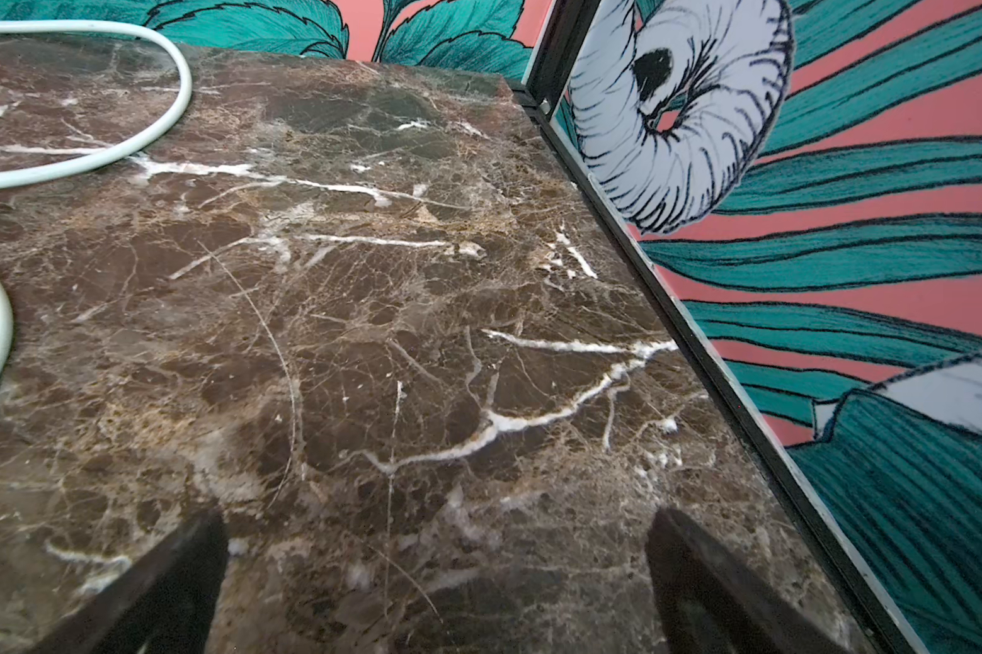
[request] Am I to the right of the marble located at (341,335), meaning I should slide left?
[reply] Yes
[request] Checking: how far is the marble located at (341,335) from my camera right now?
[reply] The z-distance from the camera to the marble located at (341,335) is 21 cm.
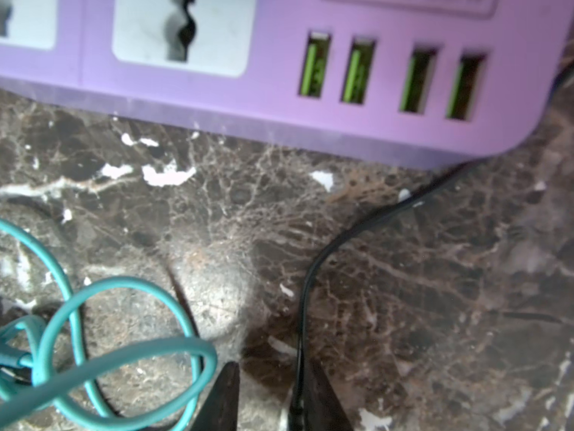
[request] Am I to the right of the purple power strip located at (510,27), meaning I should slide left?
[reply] No
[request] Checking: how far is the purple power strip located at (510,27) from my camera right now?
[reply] The z-distance from the camera to the purple power strip located at (510,27) is 5 cm.
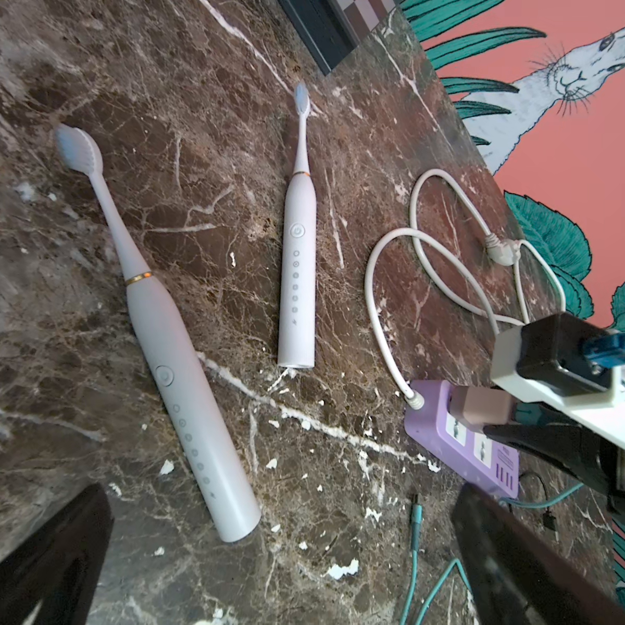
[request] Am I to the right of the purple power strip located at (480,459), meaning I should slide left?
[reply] No
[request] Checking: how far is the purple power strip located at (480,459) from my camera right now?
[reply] The z-distance from the camera to the purple power strip located at (480,459) is 32 cm.
